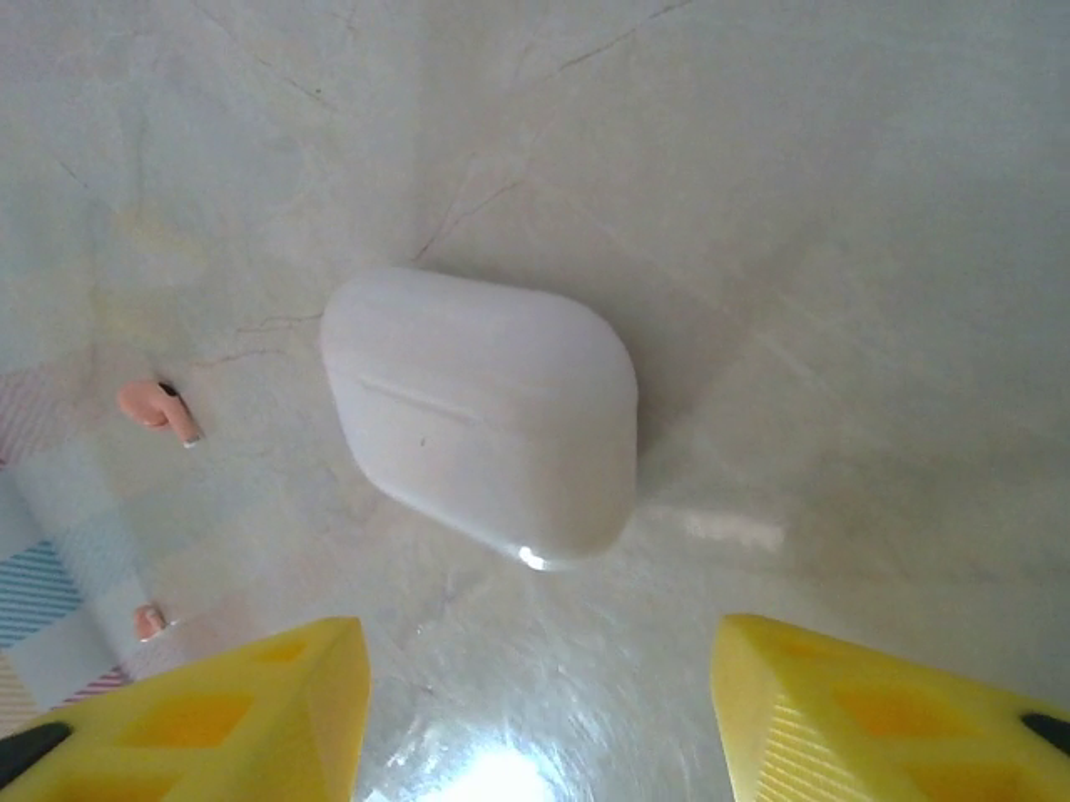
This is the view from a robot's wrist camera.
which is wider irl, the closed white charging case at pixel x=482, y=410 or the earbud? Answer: the closed white charging case
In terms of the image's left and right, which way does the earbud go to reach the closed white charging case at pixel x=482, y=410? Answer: right
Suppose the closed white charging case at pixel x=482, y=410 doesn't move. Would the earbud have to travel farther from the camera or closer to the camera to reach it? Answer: closer
